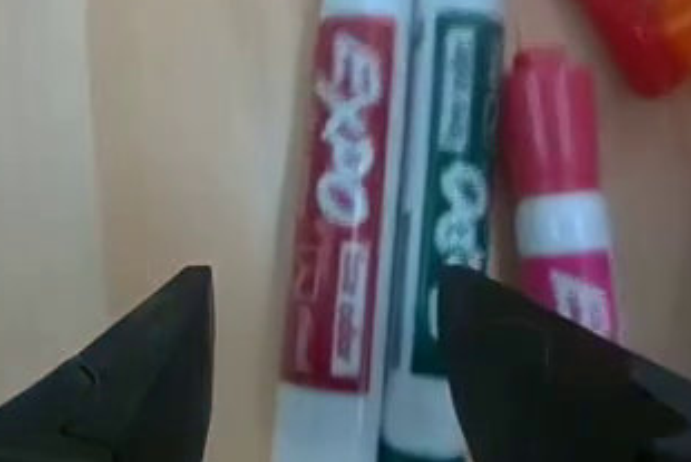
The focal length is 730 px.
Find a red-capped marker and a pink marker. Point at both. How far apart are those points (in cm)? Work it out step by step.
Red-capped marker: at (339, 286), depth ~ 12.2 cm
Pink marker: at (562, 224), depth ~ 13.0 cm
Gap in the image plane ~ 4.2 cm
Depth gap = 13.0 - 12.2 = 0.8 cm
Distance = sqrt(gap in the image plane**2 + depth gap**2) = sqrt(4.2**2 + 0.8**2) = 4.3 cm
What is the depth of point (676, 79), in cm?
14.4
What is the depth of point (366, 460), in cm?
11.8
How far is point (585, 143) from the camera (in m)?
0.132
